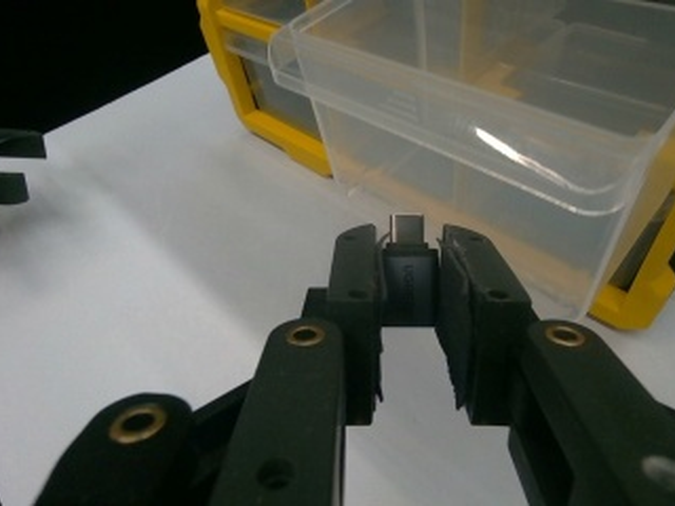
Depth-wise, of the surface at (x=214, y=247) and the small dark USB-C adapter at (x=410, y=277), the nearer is the small dark USB-C adapter at (x=410, y=277).
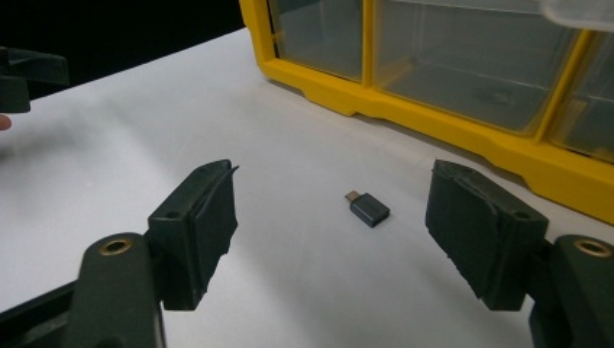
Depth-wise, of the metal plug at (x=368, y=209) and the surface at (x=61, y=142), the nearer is the metal plug at (x=368, y=209).
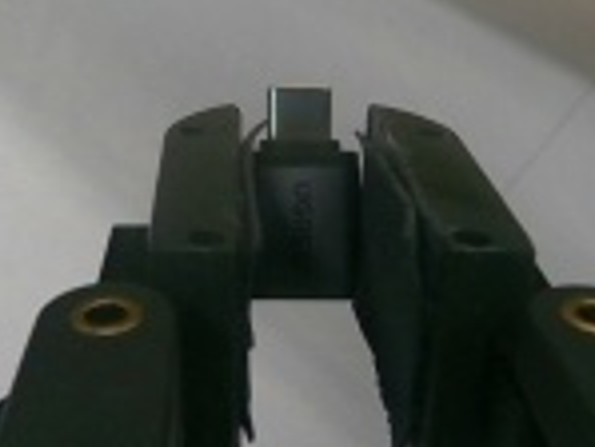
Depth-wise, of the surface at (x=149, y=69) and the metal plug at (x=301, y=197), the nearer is the metal plug at (x=301, y=197).
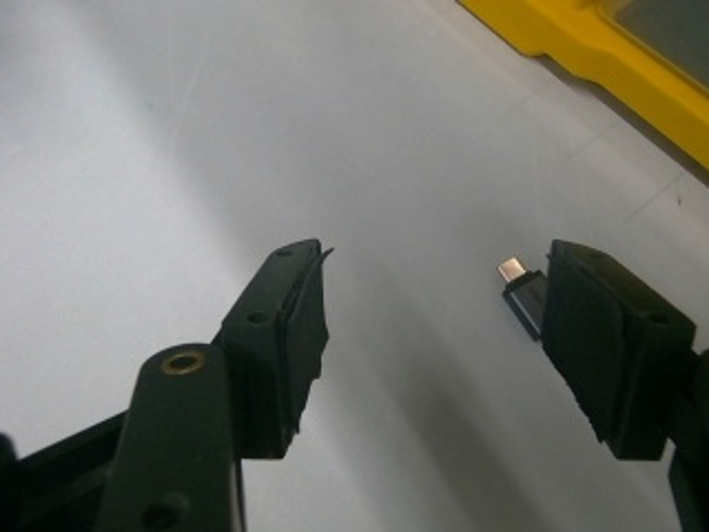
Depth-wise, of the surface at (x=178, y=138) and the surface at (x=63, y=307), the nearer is the surface at (x=63, y=307).
